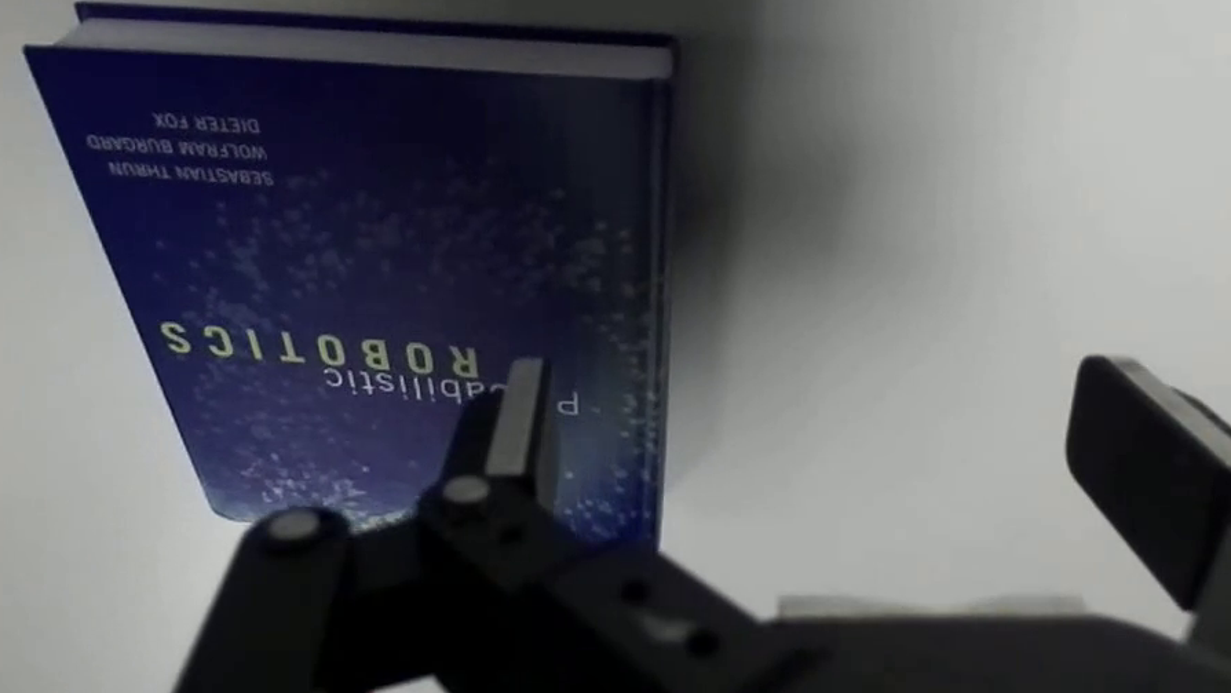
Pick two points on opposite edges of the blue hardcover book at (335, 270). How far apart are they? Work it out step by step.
Physical size ≈ 20.8 cm
Opposite edges: (107, 258), (665, 289)
Size in the image = √((665 − 107)² + (289 − 258)²) = 559 px
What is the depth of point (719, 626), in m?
0.086
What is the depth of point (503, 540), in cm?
10.7
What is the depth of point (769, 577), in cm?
46.5
